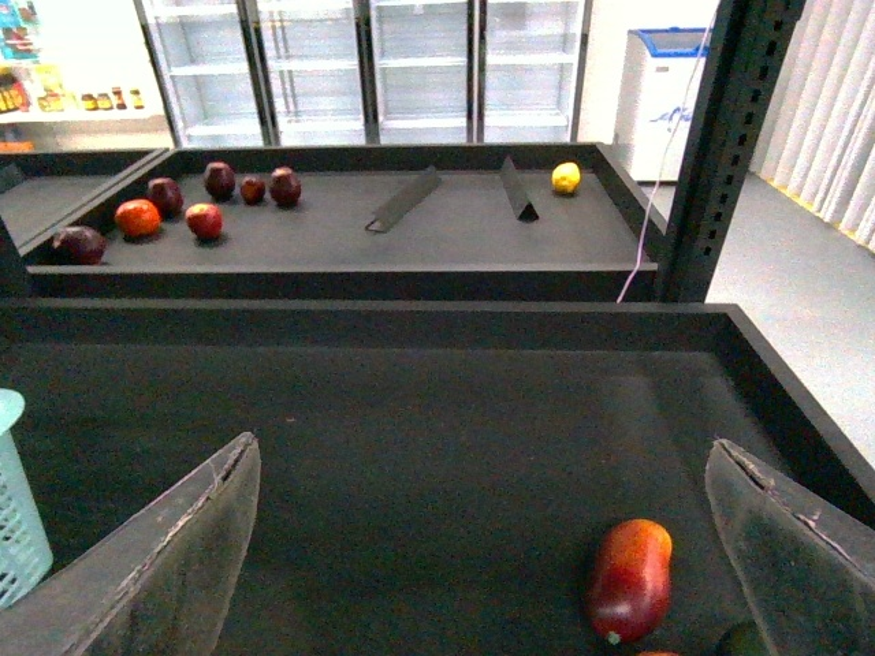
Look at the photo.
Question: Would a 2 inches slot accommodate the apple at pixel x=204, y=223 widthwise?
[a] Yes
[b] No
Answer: [b]

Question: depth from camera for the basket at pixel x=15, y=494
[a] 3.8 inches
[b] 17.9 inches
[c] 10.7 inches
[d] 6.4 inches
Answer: [b]

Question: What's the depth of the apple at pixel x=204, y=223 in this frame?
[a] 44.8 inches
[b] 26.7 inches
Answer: [a]

